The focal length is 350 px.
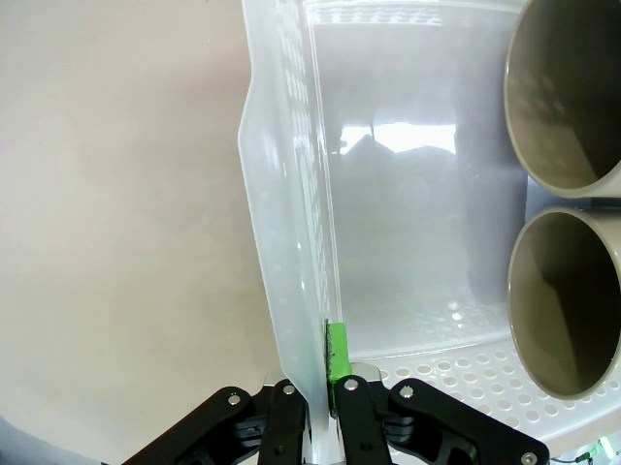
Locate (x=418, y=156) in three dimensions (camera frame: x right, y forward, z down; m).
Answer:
(0.050, 0.152, -0.037)

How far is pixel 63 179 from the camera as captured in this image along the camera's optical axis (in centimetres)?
16.3

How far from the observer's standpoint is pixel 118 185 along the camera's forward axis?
16.4 centimetres

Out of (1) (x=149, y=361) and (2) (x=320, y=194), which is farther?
(1) (x=149, y=361)

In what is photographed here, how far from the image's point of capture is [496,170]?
0.155m

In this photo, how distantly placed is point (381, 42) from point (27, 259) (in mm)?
249

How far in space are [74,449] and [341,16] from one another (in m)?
0.438

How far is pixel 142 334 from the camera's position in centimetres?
19.6

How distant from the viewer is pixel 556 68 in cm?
12.3

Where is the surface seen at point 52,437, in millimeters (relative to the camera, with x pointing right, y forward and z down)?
(-281, 262, 219)

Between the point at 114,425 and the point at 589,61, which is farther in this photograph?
the point at 114,425

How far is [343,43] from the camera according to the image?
0.136 meters

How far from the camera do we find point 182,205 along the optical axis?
0.166 m

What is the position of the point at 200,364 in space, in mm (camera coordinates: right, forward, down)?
(-68, 201, 79)

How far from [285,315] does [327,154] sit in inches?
3.48

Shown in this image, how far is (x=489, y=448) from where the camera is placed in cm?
6.8

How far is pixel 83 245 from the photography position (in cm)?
17.7

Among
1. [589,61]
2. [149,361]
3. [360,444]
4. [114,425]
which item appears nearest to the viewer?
[360,444]

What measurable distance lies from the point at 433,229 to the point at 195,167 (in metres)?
0.118

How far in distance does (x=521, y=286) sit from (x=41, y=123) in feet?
0.915

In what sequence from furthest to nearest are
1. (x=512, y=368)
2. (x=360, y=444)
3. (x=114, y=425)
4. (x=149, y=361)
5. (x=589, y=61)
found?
(x=114, y=425) > (x=149, y=361) > (x=512, y=368) > (x=589, y=61) > (x=360, y=444)

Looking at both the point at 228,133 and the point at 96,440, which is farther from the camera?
the point at 96,440

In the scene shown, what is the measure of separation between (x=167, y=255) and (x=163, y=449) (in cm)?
11.8
